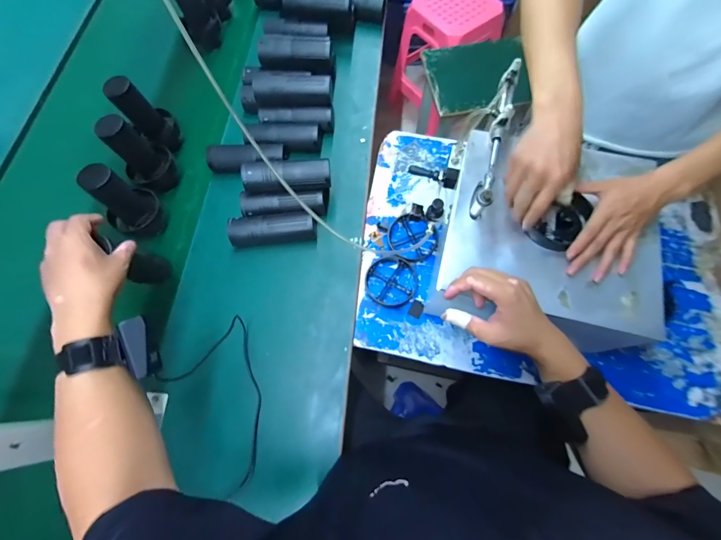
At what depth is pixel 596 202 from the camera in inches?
19.52

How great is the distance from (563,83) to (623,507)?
0.47 metres

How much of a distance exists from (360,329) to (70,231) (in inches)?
17.48

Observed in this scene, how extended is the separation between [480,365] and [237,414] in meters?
0.43

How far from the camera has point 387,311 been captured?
0.63 meters

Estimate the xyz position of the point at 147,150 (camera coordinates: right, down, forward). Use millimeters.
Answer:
(-430, -242, 667)

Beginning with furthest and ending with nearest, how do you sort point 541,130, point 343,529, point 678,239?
point 678,239 → point 541,130 → point 343,529

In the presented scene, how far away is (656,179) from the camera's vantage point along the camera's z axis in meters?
0.45

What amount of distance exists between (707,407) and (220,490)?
79.5cm

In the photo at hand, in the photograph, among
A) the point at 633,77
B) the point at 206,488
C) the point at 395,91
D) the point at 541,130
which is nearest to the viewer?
the point at 541,130

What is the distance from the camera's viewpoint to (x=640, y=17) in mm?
533

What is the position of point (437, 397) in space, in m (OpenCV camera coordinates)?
(0.293, 0.482, 1.248)

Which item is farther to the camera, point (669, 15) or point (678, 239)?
point (678, 239)

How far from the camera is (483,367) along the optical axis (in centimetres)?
58.8

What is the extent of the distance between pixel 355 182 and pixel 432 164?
0.18m

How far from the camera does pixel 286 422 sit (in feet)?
1.83

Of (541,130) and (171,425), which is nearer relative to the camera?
(541,130)

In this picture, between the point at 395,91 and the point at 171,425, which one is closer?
the point at 171,425

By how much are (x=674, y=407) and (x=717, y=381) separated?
97 mm

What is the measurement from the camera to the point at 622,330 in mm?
446

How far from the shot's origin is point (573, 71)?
0.41 meters

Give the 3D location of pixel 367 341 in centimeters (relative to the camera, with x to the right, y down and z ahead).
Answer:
(1.3, 13.2, 61.0)

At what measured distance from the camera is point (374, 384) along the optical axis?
1.23m
